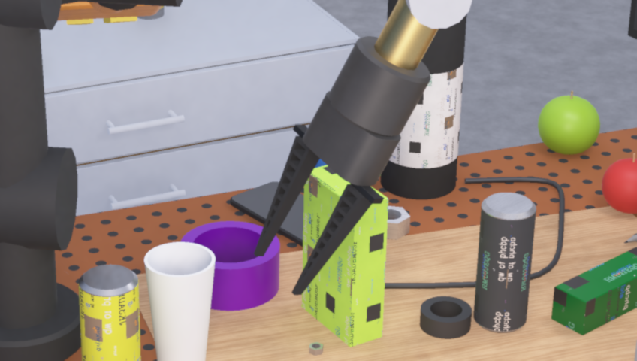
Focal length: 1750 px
Operator: What is the depth value of the cup at (180, 299)?
Options: 1.6 metres | 0.8 metres
Robot: 1.6 metres
Operator: Distance from camera: which is greater, pixel (101, 38) or the can at (504, 262)?
Options: the can at (504, 262) | pixel (101, 38)
Robot: pixel (101, 38)
Operator: Estimate the camera's range to the nut at (315, 349).
Options: 2.9 metres | 5.1 metres | 1.7 metres | 8.7 metres
Robot: 1.7 metres
